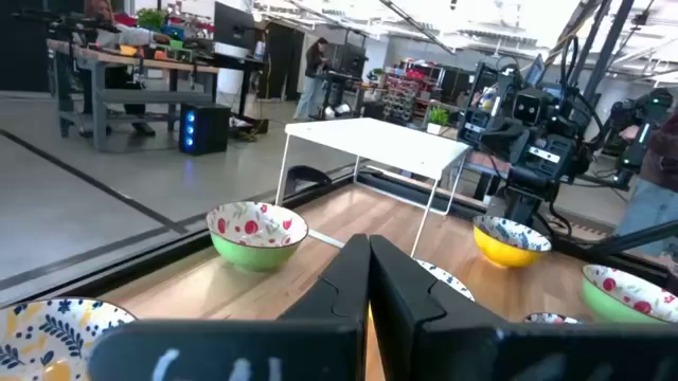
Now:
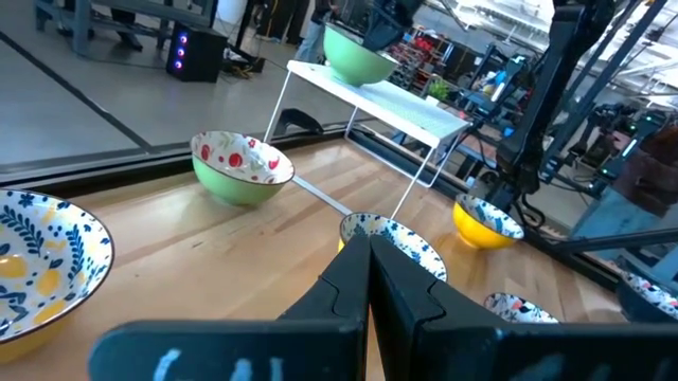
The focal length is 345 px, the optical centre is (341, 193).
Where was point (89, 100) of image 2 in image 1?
[113, 190]
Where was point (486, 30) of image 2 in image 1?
[473, 48]
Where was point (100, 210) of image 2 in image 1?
[130, 301]
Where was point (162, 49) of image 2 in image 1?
[173, 130]
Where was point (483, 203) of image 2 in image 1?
[503, 221]
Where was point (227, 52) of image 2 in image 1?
[232, 120]
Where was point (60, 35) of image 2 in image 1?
[82, 137]
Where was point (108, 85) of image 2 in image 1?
[129, 173]
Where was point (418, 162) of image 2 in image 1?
[429, 192]
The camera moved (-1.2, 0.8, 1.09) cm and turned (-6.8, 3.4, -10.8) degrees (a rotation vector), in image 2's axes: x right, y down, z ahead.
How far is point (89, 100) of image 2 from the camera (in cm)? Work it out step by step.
Same point in image 1: (113, 190)
Lens distortion: small
Corrected for the turn = (113, 190) rotated by (6.8, -3.4, 10.8) degrees = (87, 101)
Parallax in x = 87 - 89 = -2 px, too small to triangulate
Depth: about 224.6 cm
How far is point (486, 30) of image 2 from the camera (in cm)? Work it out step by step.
Same point in image 1: (473, 48)
Lens distortion: small
Corrected for the turn = (473, 48) rotated by (6.8, -3.4, 10.8) degrees = (486, 28)
Parallax in y = 28 - 30 = -2 px, too small to triangulate
Depth: about 361.4 cm
